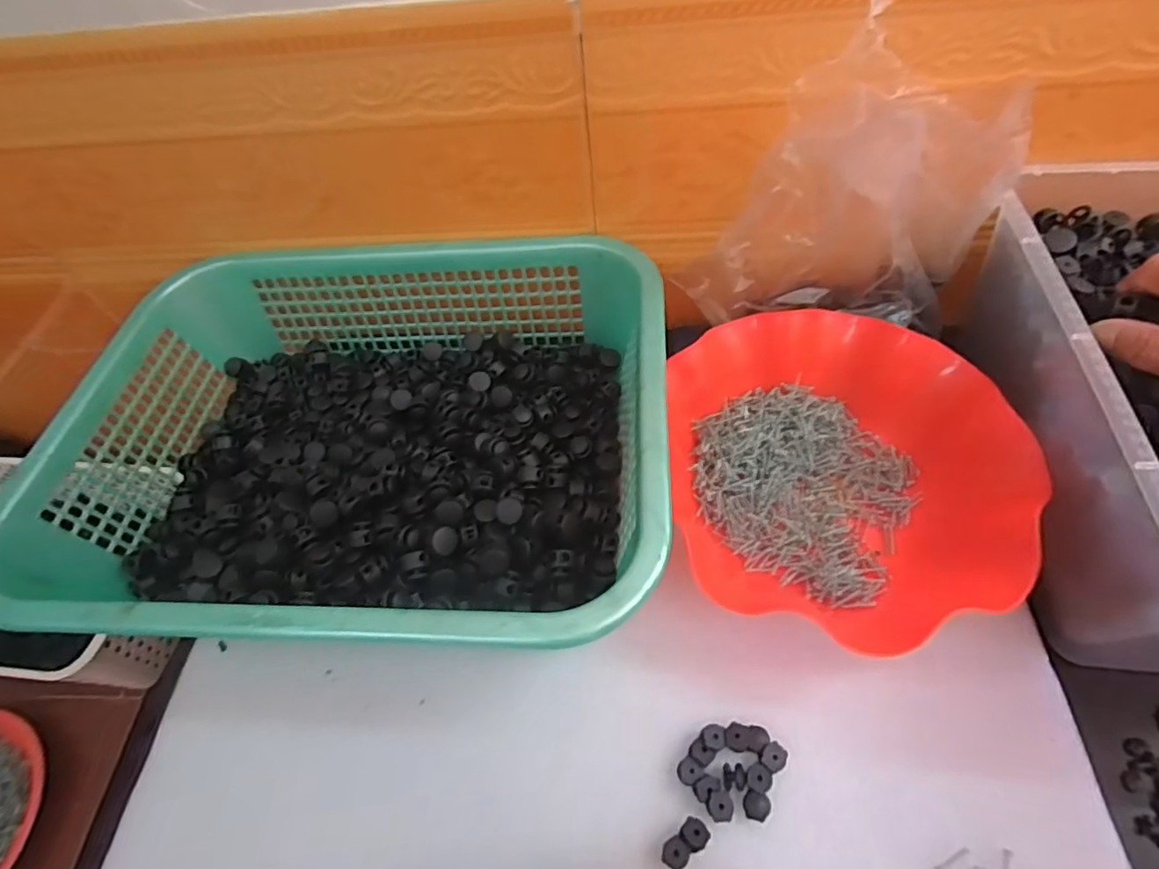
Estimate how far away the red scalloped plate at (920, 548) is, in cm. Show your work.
Edge pixels: (671, 482), (1050, 482)
Real size ≈ 24.0 cm
Apparent size = 1050 − 671 = 379 px
Focal length ≈ 590 px
Depth = focal length × real size ÷ apparent size = 590 × 24.0 ÷ 379 = 37.4 cm
